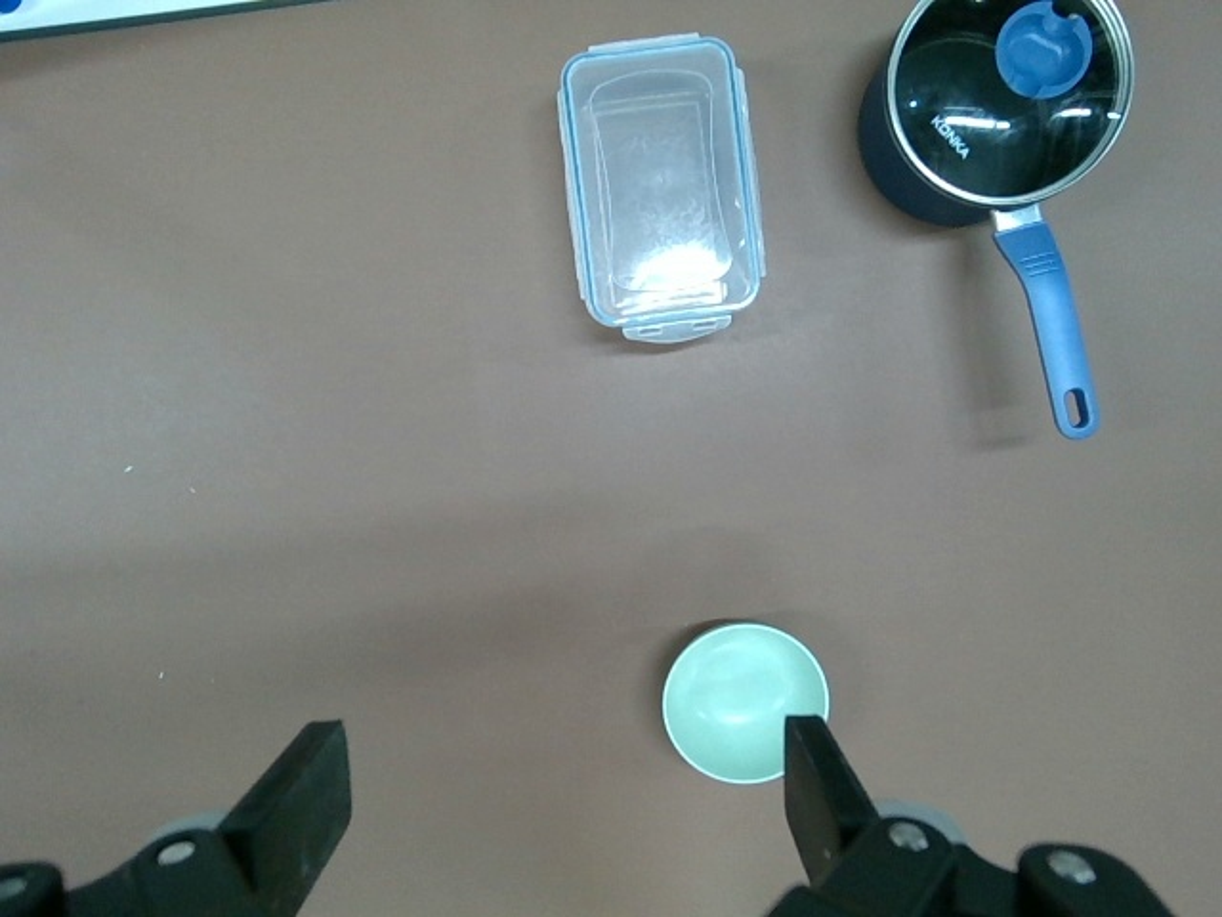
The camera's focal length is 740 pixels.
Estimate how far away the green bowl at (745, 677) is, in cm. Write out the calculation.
Physical size ≈ 13.5 cm
Opposite edges: (691, 765), (790, 636)
Size in the image = √((790 - 691)² + (765 - 636)²) = 163 px
Distance = focal length × physical size / size in the image = 740 × 13.5 / 163 = 61.3 cm
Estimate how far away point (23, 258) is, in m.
0.627
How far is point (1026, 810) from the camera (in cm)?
64.9
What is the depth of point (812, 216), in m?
0.613
